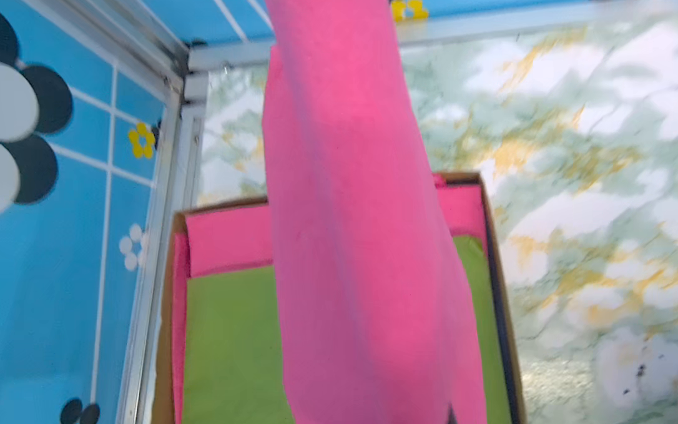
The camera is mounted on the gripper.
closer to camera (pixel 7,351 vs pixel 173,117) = pixel 7,351
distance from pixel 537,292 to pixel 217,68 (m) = 0.35
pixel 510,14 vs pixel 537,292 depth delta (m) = 0.05
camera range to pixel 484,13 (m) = 0.34
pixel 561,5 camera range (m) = 0.32
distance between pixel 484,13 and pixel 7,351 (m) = 0.42
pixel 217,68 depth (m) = 0.43
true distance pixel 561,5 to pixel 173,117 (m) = 0.38
